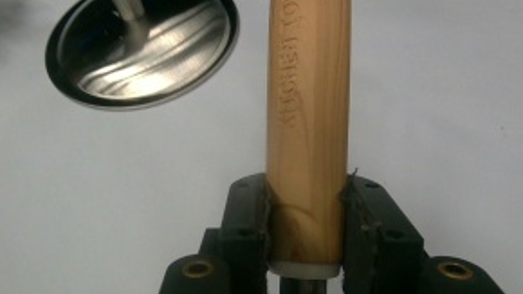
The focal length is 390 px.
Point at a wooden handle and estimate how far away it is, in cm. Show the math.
Location: (309, 60)
Endpoints: (267, 125), (346, 127)
Span in pixels = sqrt((346 - 267)^2 + (127 - 125)^2) = 79 px
Physical span ≈ 2.0 cm
Distance = focal length * physical span / span in pixels = 390 * 2.0 / 79 = 9.9 cm
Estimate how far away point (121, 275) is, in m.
0.21
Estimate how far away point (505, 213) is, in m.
0.21
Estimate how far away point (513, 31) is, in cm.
26.6
